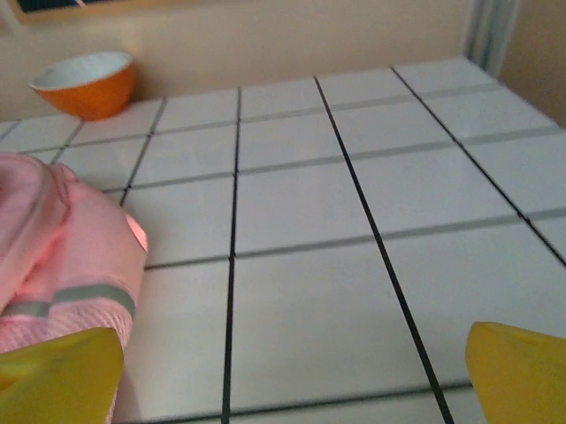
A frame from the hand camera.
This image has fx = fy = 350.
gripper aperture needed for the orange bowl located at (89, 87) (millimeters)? approx. 102 millimeters
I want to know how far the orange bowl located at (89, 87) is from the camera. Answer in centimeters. approx. 38.3 centimeters
